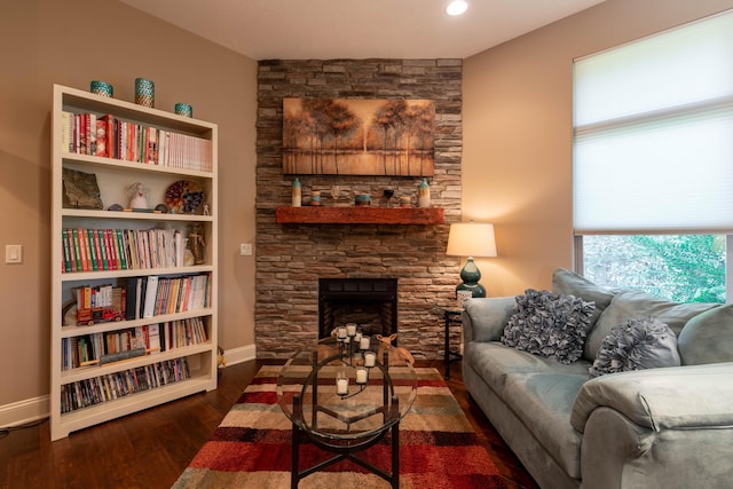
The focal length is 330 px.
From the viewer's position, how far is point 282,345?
3.33 m

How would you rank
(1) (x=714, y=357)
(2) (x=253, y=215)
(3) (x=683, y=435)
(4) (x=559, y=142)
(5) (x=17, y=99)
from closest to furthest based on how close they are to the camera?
1. (3) (x=683, y=435)
2. (1) (x=714, y=357)
3. (5) (x=17, y=99)
4. (4) (x=559, y=142)
5. (2) (x=253, y=215)

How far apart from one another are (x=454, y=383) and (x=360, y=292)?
120 cm

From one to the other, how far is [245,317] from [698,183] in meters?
3.76

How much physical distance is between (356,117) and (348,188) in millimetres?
701

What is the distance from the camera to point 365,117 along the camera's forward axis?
3275 millimetres

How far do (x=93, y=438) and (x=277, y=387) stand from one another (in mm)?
1295

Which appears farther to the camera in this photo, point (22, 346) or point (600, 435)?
point (22, 346)

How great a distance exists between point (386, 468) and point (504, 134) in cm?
289

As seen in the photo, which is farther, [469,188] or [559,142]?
[469,188]

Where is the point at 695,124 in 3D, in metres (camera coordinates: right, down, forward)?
(2.20, -0.80, 2.20)

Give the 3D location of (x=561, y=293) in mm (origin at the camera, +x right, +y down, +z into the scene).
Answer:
(1345, 339, 2271)

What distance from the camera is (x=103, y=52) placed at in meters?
2.43

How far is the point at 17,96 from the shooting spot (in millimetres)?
2090

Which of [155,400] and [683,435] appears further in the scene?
[155,400]

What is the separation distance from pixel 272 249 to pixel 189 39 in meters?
2.00

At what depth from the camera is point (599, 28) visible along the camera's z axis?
2588 mm

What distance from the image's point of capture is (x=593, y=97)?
8.70 feet

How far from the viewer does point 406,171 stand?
329cm

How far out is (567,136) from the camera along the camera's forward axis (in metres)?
2.76

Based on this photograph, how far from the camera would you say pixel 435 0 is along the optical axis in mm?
2504

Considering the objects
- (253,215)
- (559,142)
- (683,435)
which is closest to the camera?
(683,435)

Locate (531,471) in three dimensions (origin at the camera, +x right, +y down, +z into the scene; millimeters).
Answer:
(762, 1044, 1518)
